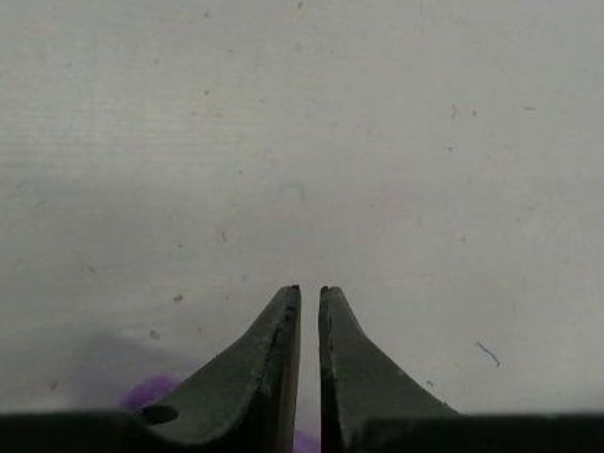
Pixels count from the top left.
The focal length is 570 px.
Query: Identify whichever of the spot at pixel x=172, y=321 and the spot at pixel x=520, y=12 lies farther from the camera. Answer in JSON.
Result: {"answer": "spot at pixel x=520, y=12"}
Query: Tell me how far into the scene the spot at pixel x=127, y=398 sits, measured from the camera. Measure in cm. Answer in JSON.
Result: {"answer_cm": 21.1}
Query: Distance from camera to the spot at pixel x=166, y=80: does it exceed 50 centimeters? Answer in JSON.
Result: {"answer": false}
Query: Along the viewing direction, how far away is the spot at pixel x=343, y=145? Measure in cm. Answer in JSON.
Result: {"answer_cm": 25.5}
